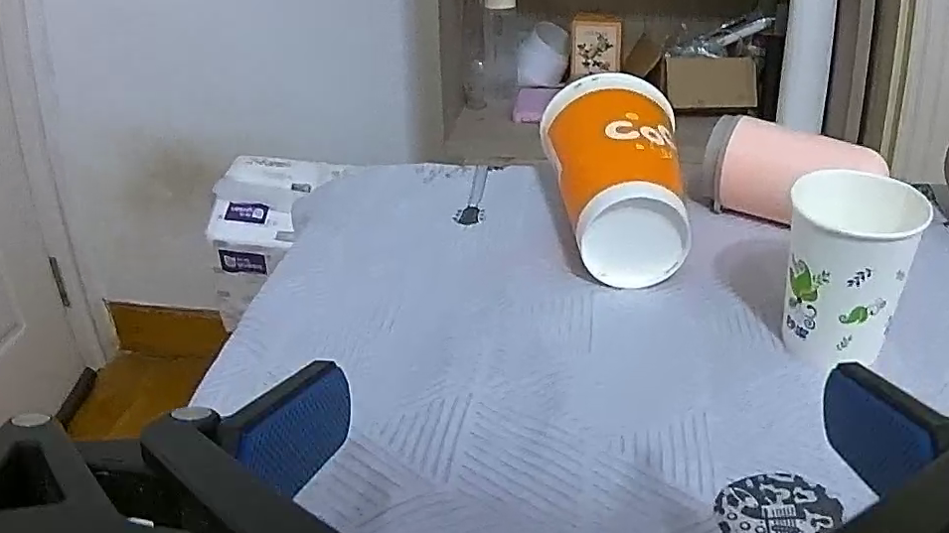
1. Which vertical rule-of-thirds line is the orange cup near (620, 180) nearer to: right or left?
right
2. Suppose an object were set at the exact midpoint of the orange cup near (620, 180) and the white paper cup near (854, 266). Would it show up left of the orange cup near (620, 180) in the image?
no
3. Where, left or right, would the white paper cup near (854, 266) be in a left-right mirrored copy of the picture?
left
